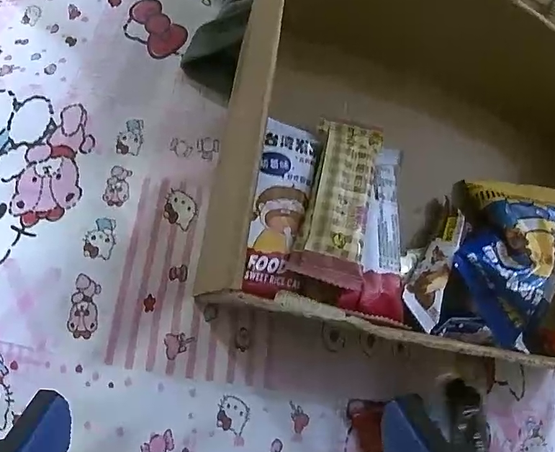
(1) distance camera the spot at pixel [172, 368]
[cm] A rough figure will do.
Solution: 20 cm
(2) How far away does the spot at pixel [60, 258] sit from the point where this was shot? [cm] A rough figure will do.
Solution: 19 cm
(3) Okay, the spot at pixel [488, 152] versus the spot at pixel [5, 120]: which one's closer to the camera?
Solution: The spot at pixel [5, 120]
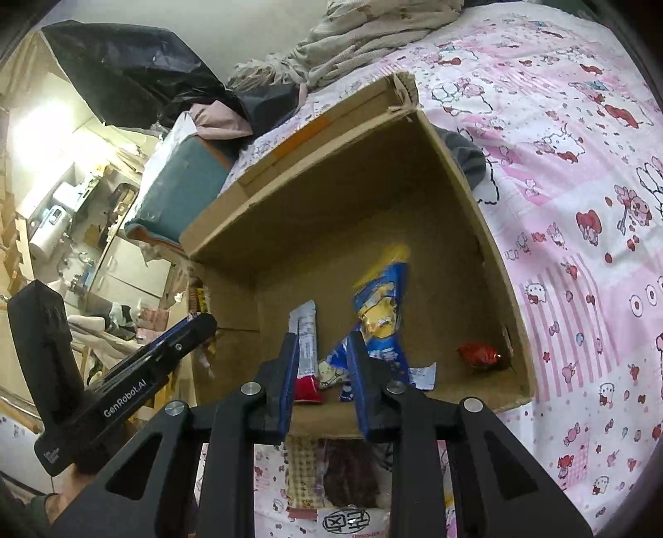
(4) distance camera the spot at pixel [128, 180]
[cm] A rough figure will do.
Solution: 222 cm
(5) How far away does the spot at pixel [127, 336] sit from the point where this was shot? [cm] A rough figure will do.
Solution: 177 cm
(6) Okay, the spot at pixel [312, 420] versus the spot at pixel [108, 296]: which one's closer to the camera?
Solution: The spot at pixel [312, 420]
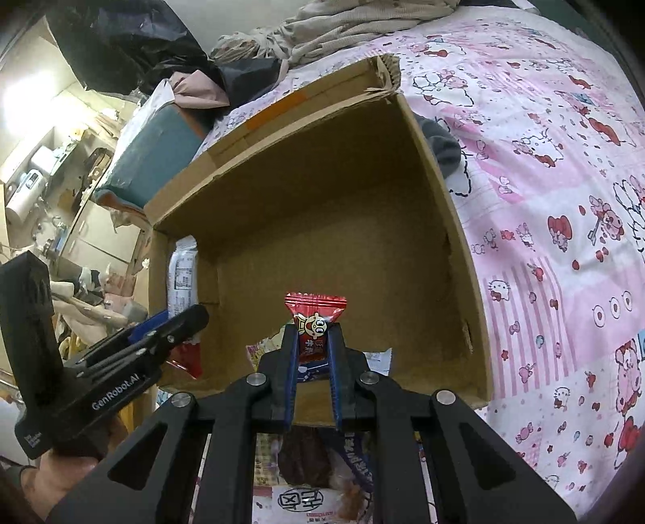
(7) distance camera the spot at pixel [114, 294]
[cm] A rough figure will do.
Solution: 173 cm
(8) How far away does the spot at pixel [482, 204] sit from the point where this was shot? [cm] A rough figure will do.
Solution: 19 cm
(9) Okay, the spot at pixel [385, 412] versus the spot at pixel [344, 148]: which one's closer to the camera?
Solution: The spot at pixel [385, 412]
